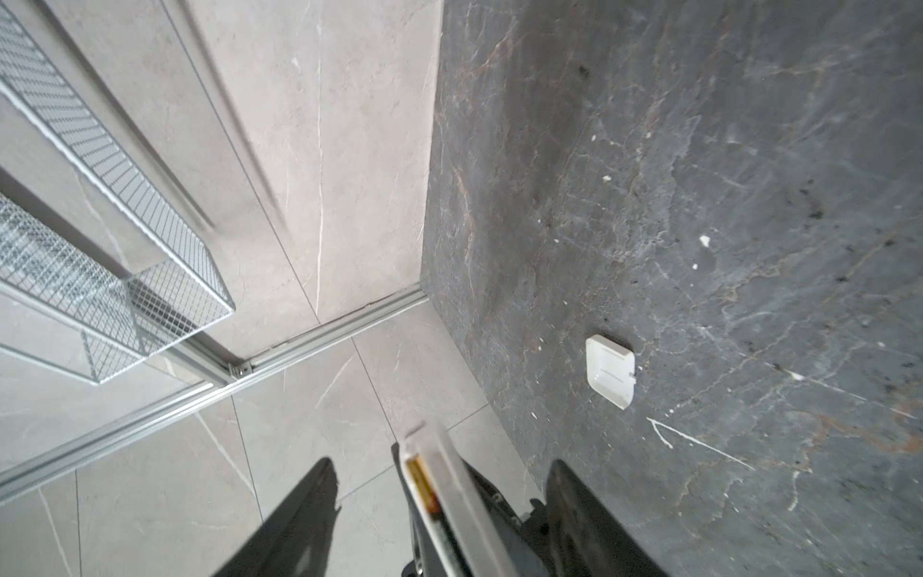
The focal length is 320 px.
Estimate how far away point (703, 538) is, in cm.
26.3
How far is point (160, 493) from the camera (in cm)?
55.7
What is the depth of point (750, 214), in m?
0.160
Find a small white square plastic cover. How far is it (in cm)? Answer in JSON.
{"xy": [610, 359], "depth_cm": 26.7}
